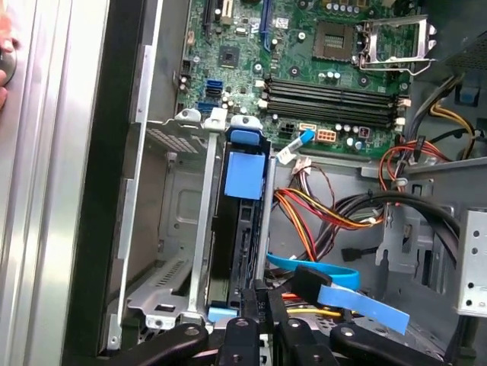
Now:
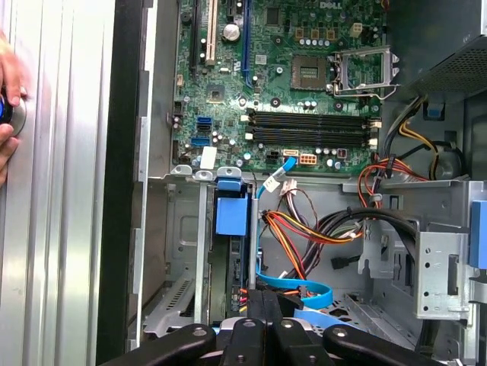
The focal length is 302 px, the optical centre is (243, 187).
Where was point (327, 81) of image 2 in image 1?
[353, 52]
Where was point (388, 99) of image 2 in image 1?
[418, 77]
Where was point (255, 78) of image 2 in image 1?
[274, 41]
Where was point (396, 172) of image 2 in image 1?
[424, 156]
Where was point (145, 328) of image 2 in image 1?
[130, 302]
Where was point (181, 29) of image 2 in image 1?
out of view
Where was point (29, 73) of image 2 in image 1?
[20, 21]
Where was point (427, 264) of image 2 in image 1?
[474, 250]
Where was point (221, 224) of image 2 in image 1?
[231, 184]
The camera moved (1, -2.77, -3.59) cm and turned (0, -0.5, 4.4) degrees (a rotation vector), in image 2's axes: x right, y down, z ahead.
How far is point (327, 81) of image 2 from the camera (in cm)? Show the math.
Match in image 1: (353, 52)
Lens distortion: small
With the camera's turn undone = (353, 52) rotated by (0, 0.5, -4.4) degrees = (345, 43)
Shift in y = 43 − 81 = -38 px
Pixels from centre = 43 − 187 = -144 px
Depth = (focal length × move down − pixels from centre × move ahead) ÷ shift = (302 × (-2.77) − (-144) × (-3.59)) ÷ (-38) = (-836.54 − 516.96) ÷ (-38) = -1353.5 ÷ (-38) = 35.6 cm
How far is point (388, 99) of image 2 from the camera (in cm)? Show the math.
Match in image 1: (418, 77)
Lens distortion: small
With the camera's turn undone = (418, 77) rotated by (0, 0.5, -4.4) degrees = (413, 63)
Shift in y = 63 − 99 = -36 px
Pixels from centre = 63 − 187 = -124 px
Depth = (focal length × move down − pixels from centre × move ahead) ÷ shift = (302 × (-2.77) − (-124) × (-3.59)) ÷ (-36) = (-836.54 − 445.16) ÷ (-36) = -1281.7 ÷ (-36) = 35.6 cm
